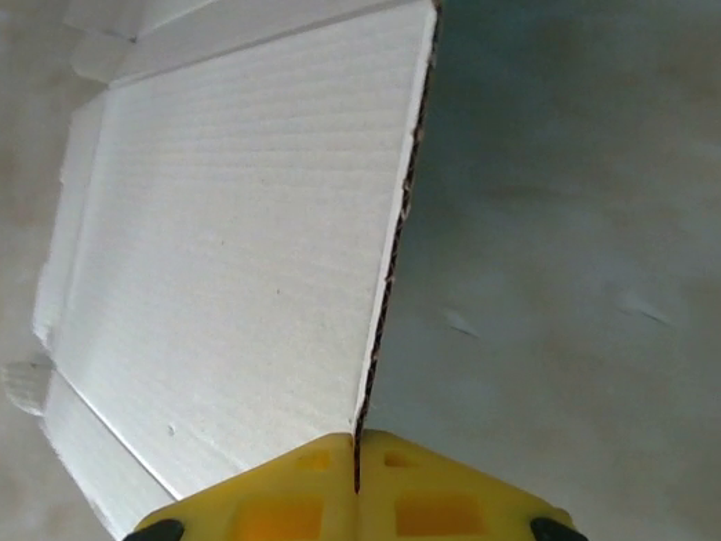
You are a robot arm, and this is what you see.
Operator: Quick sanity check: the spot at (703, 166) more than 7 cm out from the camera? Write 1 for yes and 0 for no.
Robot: 1
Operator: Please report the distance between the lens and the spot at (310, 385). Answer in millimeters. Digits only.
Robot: 104
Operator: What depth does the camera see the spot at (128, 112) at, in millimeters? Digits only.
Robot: 217
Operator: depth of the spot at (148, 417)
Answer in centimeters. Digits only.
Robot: 15.9
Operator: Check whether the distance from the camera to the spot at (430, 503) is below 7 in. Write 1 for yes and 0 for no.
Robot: 1
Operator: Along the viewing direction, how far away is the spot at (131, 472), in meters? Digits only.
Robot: 0.163
